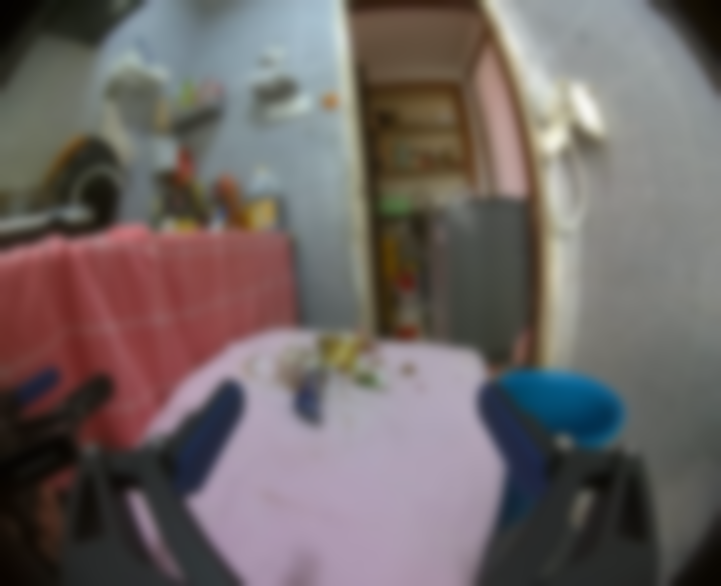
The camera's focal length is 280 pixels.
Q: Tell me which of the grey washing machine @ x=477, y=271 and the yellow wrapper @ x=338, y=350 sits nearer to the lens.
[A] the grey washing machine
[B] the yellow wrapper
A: [B]
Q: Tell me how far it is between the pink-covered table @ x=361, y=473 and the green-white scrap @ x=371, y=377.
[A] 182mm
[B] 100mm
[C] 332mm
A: [A]
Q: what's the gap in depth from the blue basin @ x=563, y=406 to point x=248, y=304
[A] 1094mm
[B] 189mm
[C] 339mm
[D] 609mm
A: [B]
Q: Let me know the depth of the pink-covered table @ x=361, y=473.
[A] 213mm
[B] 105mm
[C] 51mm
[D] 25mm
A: [A]
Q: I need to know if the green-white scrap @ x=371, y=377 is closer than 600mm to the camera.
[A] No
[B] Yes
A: [B]
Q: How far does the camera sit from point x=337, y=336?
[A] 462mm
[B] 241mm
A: [A]
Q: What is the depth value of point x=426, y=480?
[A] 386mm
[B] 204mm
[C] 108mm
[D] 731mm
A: [B]
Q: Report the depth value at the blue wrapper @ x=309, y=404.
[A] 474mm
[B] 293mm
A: [B]
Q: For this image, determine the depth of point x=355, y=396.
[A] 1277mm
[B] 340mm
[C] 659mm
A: [B]
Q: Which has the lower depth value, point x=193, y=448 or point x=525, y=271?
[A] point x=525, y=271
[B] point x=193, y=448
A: [B]
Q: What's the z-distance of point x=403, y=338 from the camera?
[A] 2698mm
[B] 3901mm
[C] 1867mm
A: [C]
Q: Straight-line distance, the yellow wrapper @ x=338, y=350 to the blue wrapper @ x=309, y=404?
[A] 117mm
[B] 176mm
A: [B]
